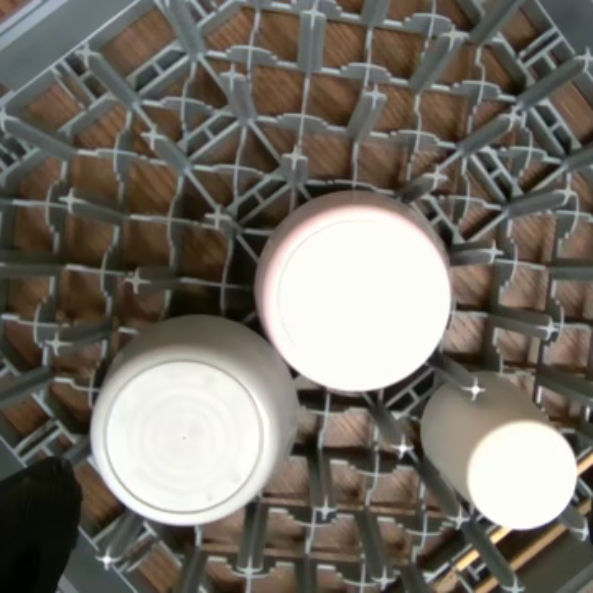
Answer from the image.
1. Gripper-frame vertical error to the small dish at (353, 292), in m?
Down: 0.047 metres
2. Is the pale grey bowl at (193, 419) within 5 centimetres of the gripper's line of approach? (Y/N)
N
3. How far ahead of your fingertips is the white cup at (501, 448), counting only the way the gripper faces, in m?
0.140 metres
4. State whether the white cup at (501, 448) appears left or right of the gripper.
Right
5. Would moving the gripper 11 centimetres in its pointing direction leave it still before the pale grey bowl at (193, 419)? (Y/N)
Y
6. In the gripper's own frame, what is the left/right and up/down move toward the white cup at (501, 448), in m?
Right: 0.084 metres and down: 0.116 metres
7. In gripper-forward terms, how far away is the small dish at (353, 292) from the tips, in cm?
17.9 centimetres
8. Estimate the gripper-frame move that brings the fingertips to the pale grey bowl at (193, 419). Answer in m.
Left: 0.074 metres, down: 0.107 metres and forward: 0.151 metres
